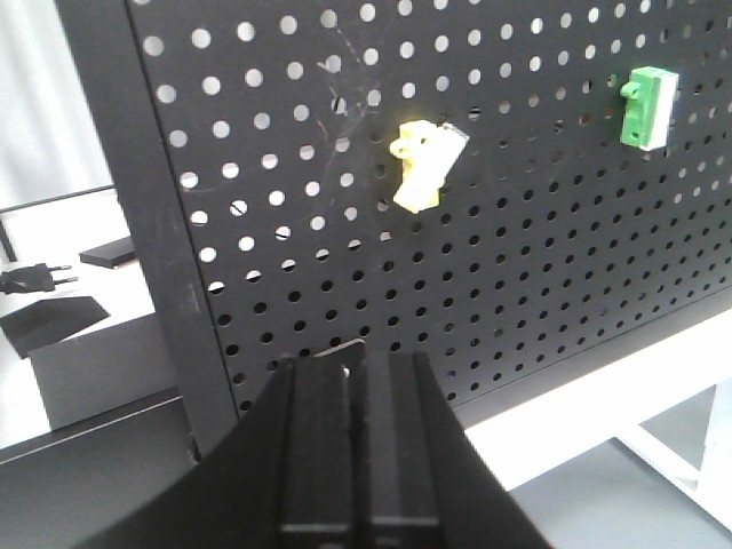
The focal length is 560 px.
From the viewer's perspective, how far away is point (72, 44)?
0.18 metres

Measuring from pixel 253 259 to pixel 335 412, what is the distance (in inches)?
5.92

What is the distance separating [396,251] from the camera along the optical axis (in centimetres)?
26.6

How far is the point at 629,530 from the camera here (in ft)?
3.88

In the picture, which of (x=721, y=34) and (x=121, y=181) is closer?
(x=121, y=181)

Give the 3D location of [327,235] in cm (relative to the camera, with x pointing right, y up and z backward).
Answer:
(-1.1, 0.7, -24.8)

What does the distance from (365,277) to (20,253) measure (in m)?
0.48

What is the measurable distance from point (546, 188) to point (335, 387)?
0.22 meters

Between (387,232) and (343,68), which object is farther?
(387,232)

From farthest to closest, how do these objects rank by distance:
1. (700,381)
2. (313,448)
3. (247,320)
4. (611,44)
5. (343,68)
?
(700,381)
(611,44)
(247,320)
(343,68)
(313,448)

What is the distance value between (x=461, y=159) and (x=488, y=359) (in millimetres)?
123

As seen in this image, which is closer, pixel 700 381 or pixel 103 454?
pixel 103 454

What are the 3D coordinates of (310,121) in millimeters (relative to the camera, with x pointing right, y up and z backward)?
(-17, 52, -225)

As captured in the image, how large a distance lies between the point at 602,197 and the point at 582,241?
26 mm

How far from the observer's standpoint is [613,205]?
0.31m

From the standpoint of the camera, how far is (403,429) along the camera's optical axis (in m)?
0.09

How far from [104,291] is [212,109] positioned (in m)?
0.35

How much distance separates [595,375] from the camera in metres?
0.37

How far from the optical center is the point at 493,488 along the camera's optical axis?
3.02 inches

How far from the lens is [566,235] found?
0.31m

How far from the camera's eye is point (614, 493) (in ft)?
4.15

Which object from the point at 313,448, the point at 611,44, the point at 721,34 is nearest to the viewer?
the point at 313,448

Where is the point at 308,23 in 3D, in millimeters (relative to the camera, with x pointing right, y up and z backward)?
(-17, 85, -211)
